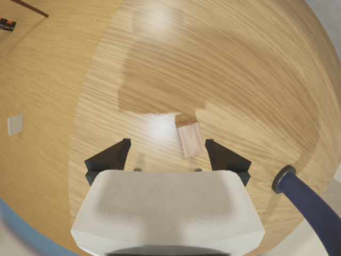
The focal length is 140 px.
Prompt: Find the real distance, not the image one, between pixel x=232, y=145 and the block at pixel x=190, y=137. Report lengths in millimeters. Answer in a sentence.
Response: Between pixel x=232, y=145 and the block at pixel x=190, y=137, the distance is 101 millimetres.

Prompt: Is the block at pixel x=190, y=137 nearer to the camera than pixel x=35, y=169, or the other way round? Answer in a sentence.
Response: Of the block at pixel x=190, y=137 and pixel x=35, y=169, the one nearer the lens is the block at pixel x=190, y=137.

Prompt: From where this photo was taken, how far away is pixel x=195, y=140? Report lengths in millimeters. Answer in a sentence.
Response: Pixel x=195, y=140 is at a depth of 187 millimetres.

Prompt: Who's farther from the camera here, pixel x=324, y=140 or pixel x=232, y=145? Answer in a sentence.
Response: Given pixel x=324, y=140 and pixel x=232, y=145, the farther one from the lens is pixel x=324, y=140.

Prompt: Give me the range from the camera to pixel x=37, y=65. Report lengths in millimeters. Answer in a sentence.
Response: Judging by eye, pixel x=37, y=65 is 833 millimetres from the camera.

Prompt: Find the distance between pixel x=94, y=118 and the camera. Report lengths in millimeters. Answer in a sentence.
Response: Along the camera's viewing axis, pixel x=94, y=118 is 202 millimetres out.

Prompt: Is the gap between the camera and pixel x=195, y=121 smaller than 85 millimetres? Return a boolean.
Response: false

